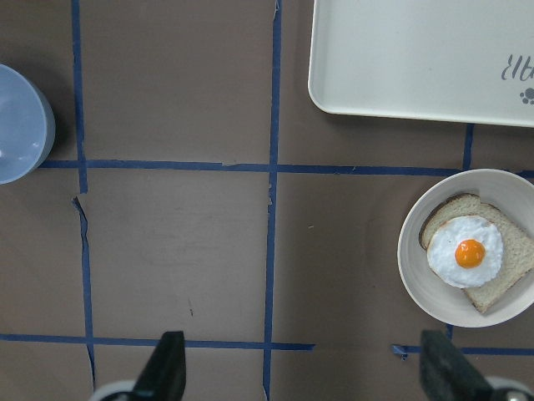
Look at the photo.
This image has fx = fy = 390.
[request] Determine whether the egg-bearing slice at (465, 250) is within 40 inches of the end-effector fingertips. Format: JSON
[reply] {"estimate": true}
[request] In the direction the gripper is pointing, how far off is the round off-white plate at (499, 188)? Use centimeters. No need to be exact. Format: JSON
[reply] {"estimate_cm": 32}
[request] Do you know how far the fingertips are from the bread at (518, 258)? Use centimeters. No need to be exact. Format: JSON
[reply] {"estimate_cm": 43}
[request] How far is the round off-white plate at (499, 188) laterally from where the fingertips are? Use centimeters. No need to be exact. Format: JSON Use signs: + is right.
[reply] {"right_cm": 27}
